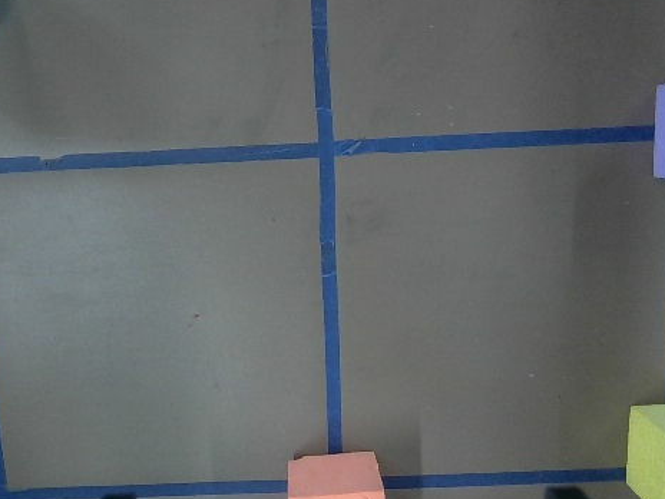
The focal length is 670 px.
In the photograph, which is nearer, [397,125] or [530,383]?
[397,125]

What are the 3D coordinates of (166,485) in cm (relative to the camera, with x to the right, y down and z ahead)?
(-12.0, 17.1, 47.4)

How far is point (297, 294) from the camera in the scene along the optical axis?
0.455m

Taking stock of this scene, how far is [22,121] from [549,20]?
1.136ft

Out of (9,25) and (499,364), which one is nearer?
(9,25)

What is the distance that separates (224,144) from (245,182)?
0.029 m

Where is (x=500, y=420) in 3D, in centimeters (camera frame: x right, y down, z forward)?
(11.8, 12.1, 47.7)

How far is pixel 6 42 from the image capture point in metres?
0.421

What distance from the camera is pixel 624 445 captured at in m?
0.484

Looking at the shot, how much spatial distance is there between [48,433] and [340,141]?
0.292 meters

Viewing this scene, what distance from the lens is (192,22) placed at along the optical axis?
42.4cm

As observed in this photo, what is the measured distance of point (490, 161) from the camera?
1.468ft

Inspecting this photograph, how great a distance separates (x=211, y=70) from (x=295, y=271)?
14.3cm

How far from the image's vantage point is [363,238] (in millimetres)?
451

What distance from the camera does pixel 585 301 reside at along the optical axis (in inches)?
18.34

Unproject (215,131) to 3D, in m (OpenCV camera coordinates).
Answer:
(-0.077, -0.078, 0.435)

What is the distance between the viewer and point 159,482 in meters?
0.473

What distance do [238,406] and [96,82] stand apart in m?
0.240

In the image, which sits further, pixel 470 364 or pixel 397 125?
pixel 470 364

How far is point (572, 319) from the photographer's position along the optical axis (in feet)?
1.533

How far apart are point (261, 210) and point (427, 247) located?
115 millimetres
